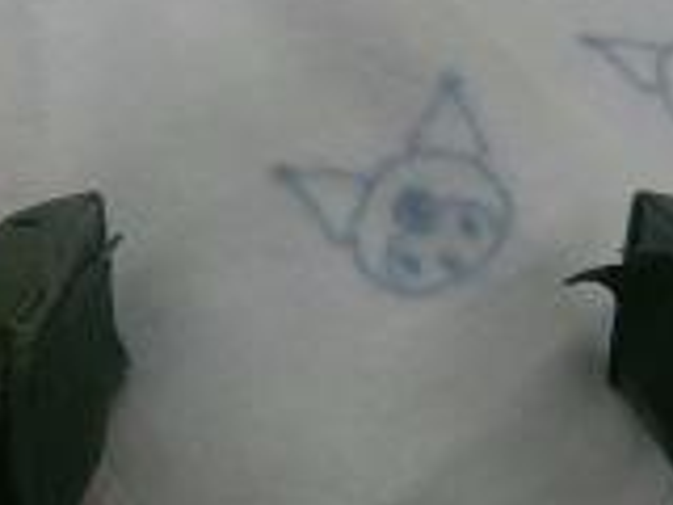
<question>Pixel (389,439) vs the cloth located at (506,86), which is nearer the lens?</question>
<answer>pixel (389,439)</answer>
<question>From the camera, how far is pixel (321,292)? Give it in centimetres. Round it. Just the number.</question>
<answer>11</answer>
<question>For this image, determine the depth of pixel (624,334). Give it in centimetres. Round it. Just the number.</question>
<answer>10</answer>
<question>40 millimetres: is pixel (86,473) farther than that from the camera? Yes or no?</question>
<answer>Yes</answer>
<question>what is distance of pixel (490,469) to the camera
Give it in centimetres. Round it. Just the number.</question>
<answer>11</answer>
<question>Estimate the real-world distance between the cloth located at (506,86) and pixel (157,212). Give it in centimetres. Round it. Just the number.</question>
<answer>5</answer>
